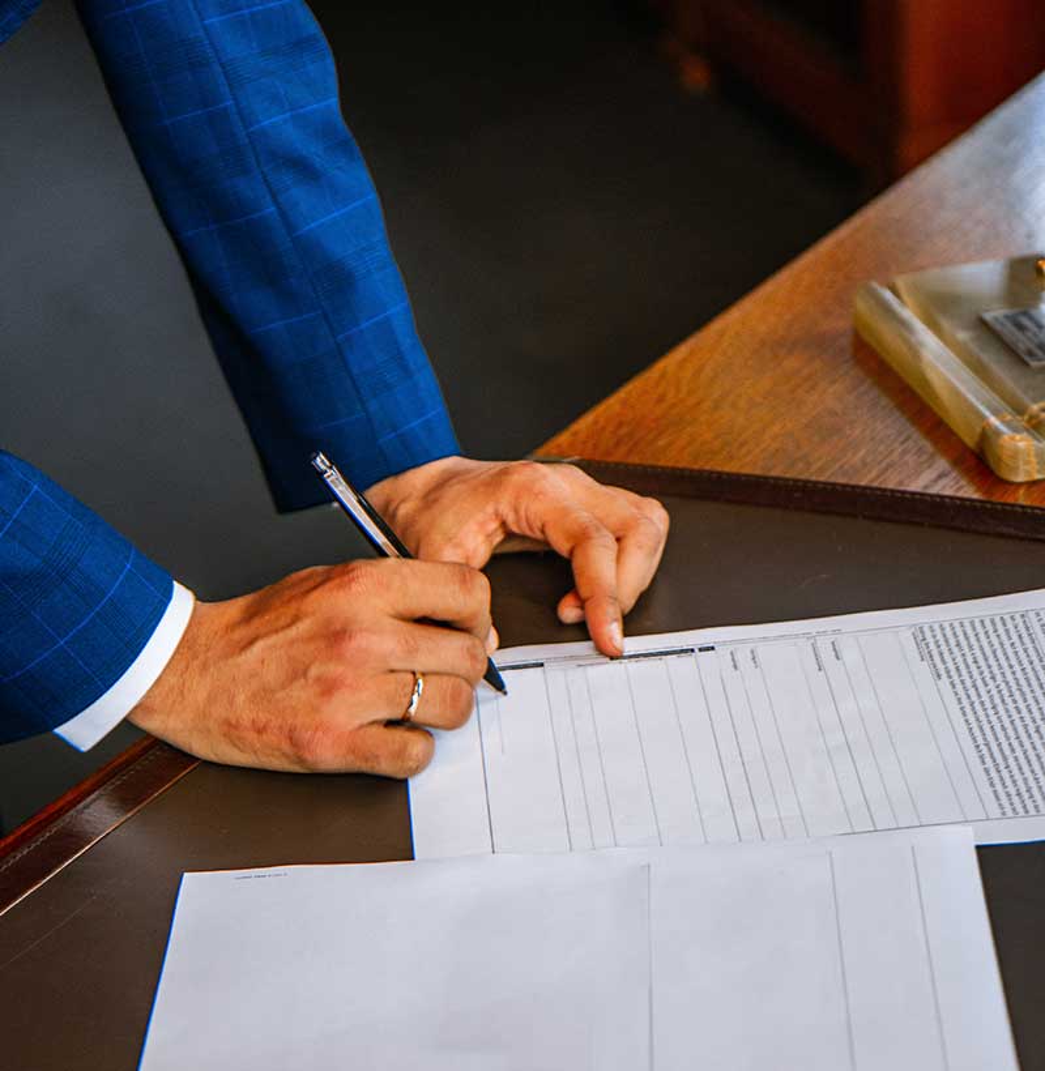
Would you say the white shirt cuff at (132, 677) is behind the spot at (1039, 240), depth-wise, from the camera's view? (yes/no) no
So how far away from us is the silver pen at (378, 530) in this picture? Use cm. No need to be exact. 78 cm
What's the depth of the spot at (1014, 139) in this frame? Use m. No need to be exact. 0.99 m
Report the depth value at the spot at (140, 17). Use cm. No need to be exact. 85 cm
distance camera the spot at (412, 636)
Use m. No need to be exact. 0.75 m
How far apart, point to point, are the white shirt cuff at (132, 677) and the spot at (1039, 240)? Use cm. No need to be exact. 45 cm
